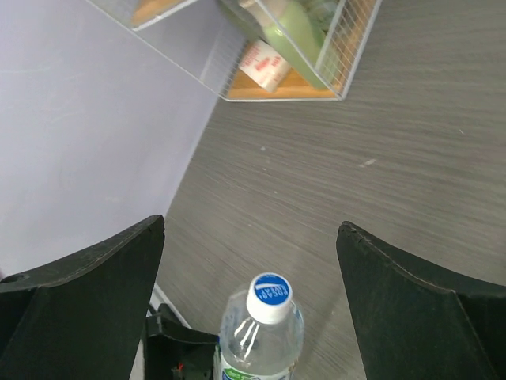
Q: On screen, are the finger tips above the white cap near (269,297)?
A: yes
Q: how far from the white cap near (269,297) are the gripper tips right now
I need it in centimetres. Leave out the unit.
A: 8.1
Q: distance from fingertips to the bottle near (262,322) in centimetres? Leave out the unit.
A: 9.4
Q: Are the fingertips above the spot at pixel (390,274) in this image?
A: yes
